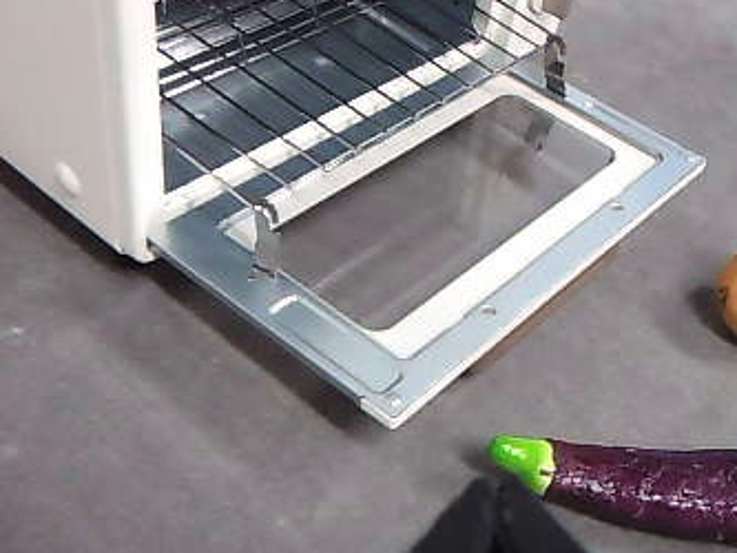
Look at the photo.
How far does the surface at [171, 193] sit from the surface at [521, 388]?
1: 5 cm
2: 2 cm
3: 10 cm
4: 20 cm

4

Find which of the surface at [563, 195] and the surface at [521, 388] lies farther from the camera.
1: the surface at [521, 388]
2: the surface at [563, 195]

2

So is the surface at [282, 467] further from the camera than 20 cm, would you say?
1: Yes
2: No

1

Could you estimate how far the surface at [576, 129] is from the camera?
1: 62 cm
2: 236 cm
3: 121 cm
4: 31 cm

1

